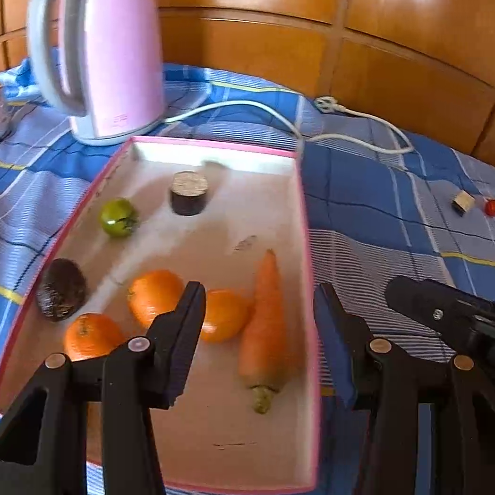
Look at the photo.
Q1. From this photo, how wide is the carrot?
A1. roughly 1.0 inches

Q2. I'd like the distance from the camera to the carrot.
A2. It's 6.5 inches away.

